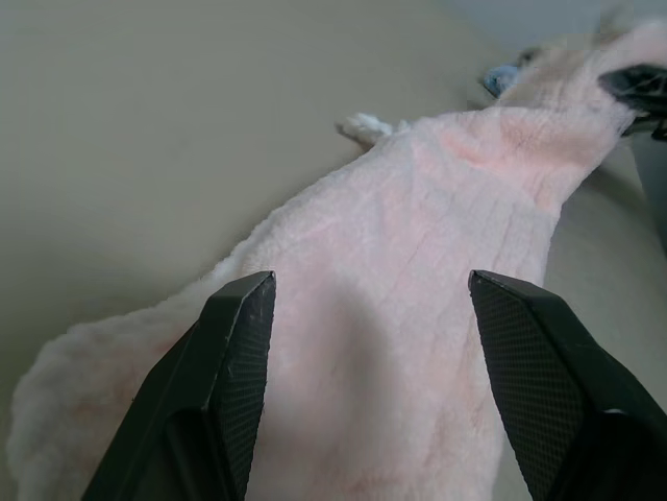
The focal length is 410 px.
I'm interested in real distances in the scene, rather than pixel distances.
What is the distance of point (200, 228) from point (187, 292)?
0.030 metres

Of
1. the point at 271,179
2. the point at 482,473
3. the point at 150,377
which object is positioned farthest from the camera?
the point at 271,179

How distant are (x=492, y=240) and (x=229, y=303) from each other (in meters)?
0.153

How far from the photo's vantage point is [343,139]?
0.232 metres

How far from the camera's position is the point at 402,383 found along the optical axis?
13.3cm

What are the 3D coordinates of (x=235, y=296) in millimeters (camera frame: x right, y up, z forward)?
(-19, -9, 79)

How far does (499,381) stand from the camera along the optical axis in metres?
0.087

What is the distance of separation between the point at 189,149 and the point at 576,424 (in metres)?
0.165

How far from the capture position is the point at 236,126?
20.1cm

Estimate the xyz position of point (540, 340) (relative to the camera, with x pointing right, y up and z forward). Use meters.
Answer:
(0.036, -0.015, 0.071)

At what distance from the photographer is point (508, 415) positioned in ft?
0.270

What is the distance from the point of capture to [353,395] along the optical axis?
0.404 ft

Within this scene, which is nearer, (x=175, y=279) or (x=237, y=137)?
(x=175, y=279)

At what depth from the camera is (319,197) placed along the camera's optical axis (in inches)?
6.42

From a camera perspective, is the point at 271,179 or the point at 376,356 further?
the point at 271,179

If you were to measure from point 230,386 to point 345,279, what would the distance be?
0.266ft

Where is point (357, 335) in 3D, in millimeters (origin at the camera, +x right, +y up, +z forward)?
(8, -27, 135)

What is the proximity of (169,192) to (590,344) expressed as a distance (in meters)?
0.140

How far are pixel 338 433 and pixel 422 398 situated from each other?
0.113ft

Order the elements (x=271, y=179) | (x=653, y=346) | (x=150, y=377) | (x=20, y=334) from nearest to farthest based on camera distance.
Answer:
1. (x=150, y=377)
2. (x=20, y=334)
3. (x=271, y=179)
4. (x=653, y=346)

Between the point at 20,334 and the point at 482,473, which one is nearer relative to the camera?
the point at 20,334

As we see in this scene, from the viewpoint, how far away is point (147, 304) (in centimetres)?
11.9

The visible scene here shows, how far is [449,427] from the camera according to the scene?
0.133 meters
